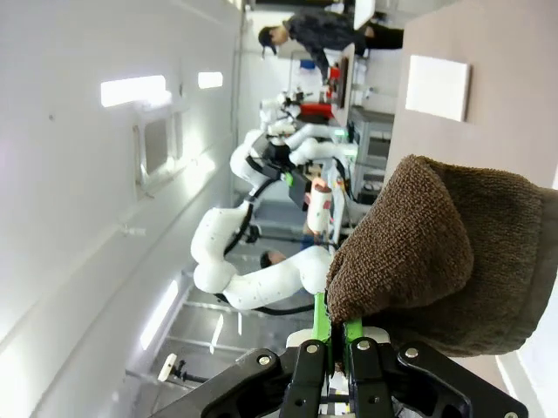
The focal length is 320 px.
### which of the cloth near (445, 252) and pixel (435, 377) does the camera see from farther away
cloth near (445, 252)

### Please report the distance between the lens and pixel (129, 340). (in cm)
259.4

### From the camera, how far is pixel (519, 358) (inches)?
10.5

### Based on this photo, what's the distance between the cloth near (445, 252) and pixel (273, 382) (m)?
0.075

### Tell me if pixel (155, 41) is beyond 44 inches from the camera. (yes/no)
Yes.

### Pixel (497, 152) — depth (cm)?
37.0

